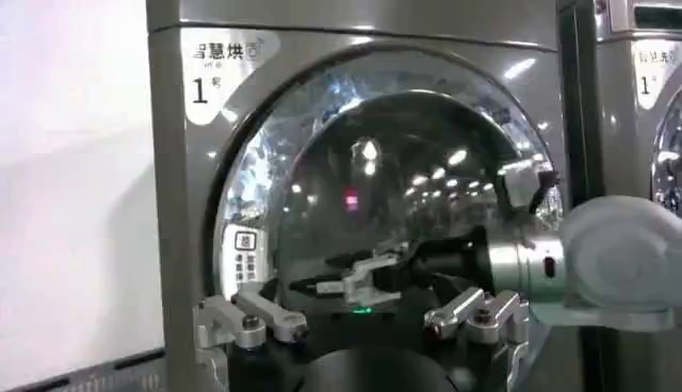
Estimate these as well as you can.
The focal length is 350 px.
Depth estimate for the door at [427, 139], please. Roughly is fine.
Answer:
59 cm
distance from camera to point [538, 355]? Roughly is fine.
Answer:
62 cm
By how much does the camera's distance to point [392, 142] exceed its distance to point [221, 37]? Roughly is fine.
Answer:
11 cm
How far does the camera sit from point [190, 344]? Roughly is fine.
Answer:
45 cm
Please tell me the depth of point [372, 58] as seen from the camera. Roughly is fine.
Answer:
53 cm
